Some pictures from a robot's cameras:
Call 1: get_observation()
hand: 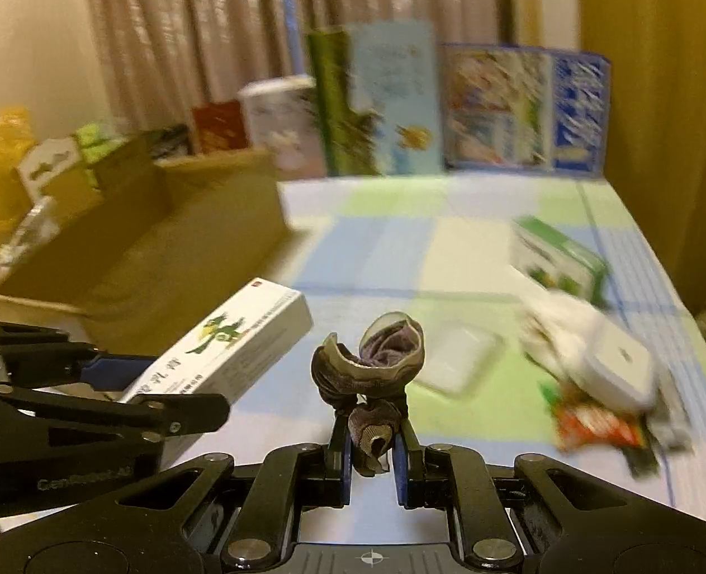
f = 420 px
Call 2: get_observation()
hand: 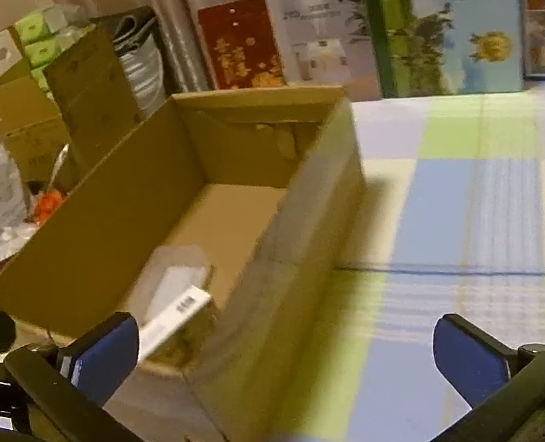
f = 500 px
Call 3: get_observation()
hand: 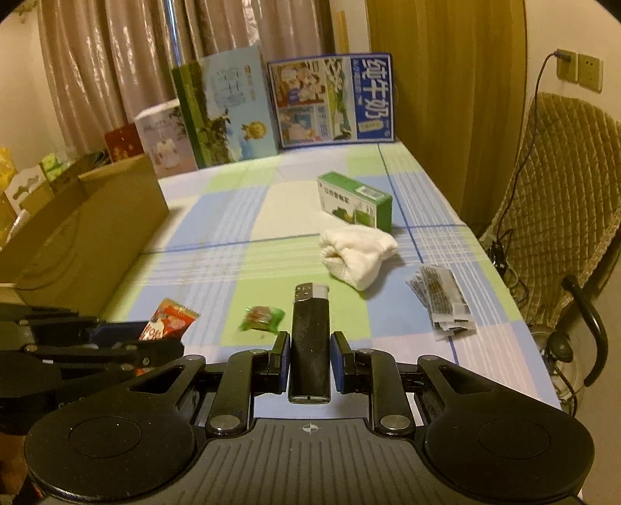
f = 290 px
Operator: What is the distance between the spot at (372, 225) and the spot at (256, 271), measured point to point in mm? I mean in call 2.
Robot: 224 millimetres.
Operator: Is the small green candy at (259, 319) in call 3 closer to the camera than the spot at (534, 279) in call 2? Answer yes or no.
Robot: Yes.
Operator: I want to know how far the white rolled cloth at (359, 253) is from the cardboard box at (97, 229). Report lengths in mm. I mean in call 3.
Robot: 348 millimetres.
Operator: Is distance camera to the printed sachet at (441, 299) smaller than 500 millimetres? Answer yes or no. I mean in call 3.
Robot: Yes.
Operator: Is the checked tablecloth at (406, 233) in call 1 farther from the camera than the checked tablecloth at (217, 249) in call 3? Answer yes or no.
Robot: Yes.
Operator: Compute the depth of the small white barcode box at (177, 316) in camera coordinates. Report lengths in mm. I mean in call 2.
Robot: 417 millimetres.
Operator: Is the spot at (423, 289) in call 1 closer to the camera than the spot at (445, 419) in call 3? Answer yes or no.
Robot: No.
